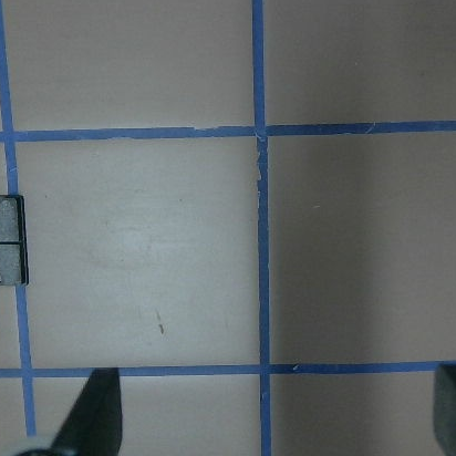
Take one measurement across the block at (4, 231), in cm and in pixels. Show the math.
Physical span ≈ 8.9 cm
Endpoints: (2, 195), (7, 286)
Span in the image = √((7 - 2)² + (286 - 195)²) = 91 px
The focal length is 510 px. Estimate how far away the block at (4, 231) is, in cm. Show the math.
Distance = focal length × physical span / span in the image = 510 × 8.9 / 91 = 49.9 cm
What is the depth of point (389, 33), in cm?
47.4
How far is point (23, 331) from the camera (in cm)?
51.8
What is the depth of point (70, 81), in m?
0.484
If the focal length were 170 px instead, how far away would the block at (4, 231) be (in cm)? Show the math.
Distance = focal length × physical span / span in the image = 170 × 8.9 / 91 = 16.6 cm
